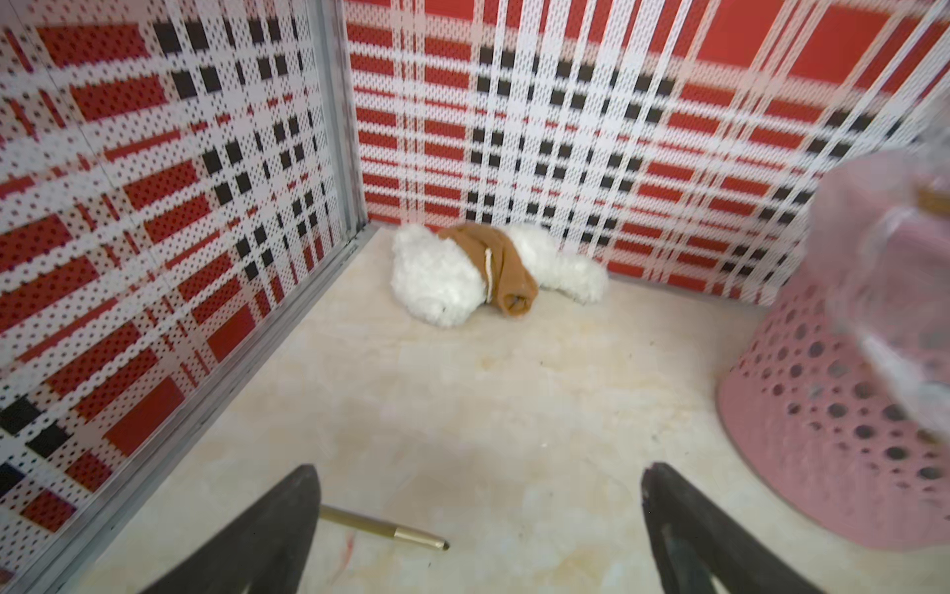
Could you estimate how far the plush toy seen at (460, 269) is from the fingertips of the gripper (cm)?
It's 31.6 centimetres.

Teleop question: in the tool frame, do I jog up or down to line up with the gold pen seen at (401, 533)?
In the tool frame, the vertical direction toward the gold pen seen at (401, 533) is down.

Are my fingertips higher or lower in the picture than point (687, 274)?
In the picture, the fingertips appear lower than point (687, 274).

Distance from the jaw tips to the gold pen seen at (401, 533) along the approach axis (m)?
Estimated 0.097 metres.

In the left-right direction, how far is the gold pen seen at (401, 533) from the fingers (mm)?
Approximately 64 millimetres to the left.

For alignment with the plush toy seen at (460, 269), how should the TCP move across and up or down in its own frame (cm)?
Go 2.3 centimetres to the left and 6.8 centimetres down.

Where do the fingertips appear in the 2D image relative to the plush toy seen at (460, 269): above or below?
In the 2D image, the fingertips are below the plush toy seen at (460, 269).

